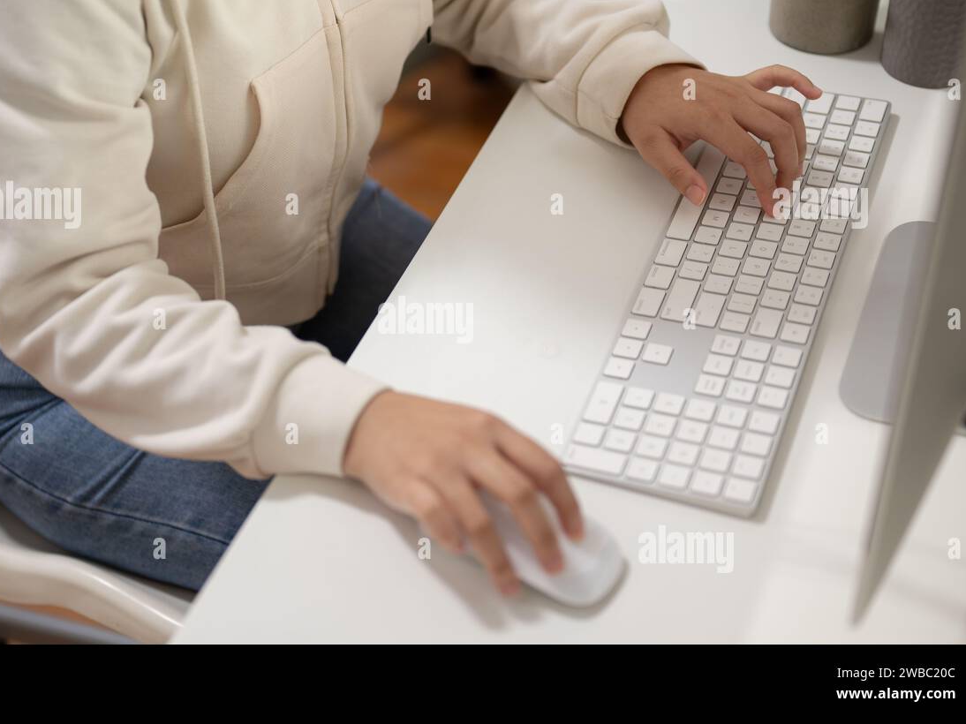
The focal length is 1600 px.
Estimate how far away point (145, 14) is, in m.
1.176
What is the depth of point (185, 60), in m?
1.210
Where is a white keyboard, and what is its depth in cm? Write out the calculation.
Position in the image: (725, 325)
Edge pixels: (639, 486), (849, 98)
Size in the image = √((849 - 639)² + (486 - 98)²) = 441 px
True size ≈ 32.1 cm
Depth = focal length × true size / size in the image = 1600 × 32.1 / 441 = 116.5 cm
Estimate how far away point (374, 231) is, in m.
1.612
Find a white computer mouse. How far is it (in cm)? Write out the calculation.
Position in the image: (578, 558)
Edge pixels: (482, 498), (616, 583)
Size in the image = √((616 - 482)² + (583 - 498)²) = 159 px
True size ≈ 10.1 cm
Depth = focal length × true size / size in the image = 1600 × 10.1 / 159 = 101.6 cm
